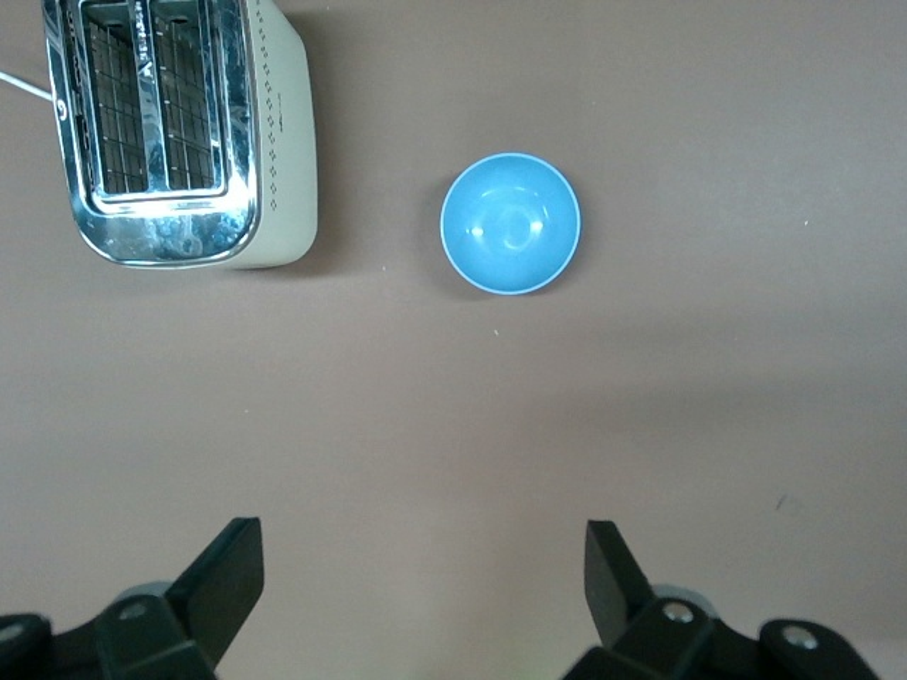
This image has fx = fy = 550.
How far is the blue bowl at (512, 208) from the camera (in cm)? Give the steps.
True size ≈ 13.6 cm
Edge pixels: (510, 153), (510, 293)
Apparent size = 293 - 153 = 140 px
Depth = focal length × true size / apparent size = 550 × 13.6 / 140 = 53.4 cm
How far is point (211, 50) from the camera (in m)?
0.403
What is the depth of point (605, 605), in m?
0.128
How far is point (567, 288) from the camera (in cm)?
59.1
